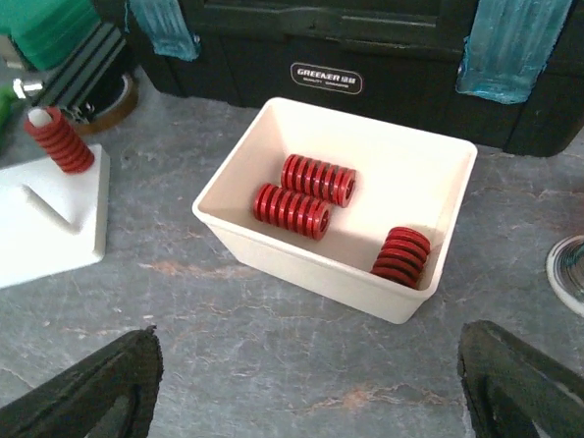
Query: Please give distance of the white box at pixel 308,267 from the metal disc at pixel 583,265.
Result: Close to 16.7 centimetres.
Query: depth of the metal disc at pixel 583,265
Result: Looks like 22.7 centimetres.
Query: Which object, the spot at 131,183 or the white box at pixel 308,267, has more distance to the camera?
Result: The spot at 131,183 is deeper.
